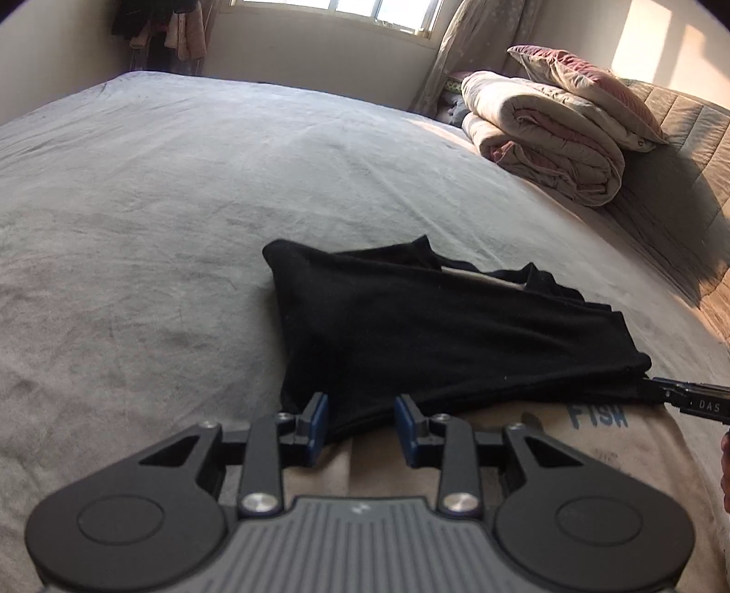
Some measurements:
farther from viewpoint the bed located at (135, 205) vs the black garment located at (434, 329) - The bed.
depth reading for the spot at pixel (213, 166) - 0.386 metres.
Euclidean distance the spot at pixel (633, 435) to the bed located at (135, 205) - 0.513 metres.
